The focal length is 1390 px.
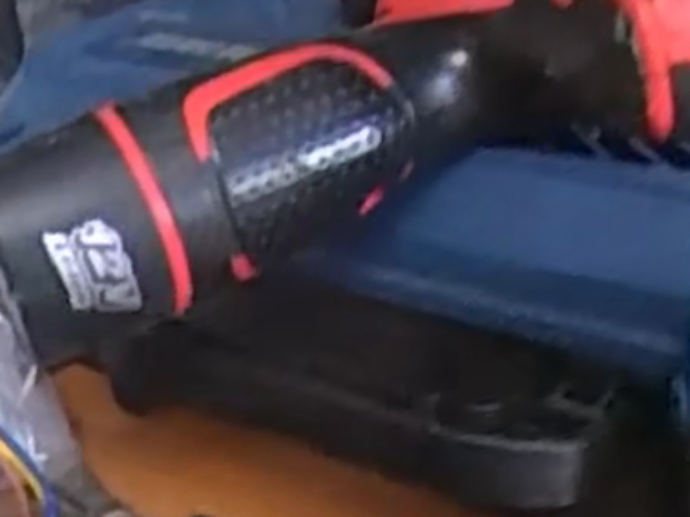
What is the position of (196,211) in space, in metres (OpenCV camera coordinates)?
(-0.034, -0.011, 0.313)

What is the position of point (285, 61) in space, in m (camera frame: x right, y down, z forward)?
(-0.014, -0.046, 0.322)

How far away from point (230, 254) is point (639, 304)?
9.5cm

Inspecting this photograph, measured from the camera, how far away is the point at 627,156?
0.34 metres

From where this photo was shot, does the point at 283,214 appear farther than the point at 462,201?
No

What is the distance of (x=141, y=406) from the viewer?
0.45 m

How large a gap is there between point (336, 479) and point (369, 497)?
1.3 centimetres

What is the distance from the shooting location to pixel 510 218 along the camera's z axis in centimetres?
34.9

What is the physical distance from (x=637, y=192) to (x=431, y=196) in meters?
0.06

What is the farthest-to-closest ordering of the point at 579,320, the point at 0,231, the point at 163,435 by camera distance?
the point at 163,435
the point at 579,320
the point at 0,231

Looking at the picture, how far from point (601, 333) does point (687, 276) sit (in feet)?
0.08

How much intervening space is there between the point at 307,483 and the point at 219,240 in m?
0.12

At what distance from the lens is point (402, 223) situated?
36.7 cm

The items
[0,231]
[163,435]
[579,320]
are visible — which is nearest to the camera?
[0,231]

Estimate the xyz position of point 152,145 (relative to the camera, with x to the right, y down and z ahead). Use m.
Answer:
(-0.043, -0.025, 0.308)

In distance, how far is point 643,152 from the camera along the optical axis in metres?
0.33

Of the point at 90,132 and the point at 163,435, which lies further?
the point at 163,435

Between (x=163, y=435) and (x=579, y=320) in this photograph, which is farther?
(x=163, y=435)

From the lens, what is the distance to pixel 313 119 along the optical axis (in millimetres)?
319

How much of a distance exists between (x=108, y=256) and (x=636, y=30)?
127 millimetres

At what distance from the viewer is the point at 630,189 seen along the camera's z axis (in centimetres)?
33.3

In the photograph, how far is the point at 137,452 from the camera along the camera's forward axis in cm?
43.8

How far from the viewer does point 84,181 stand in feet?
1.00
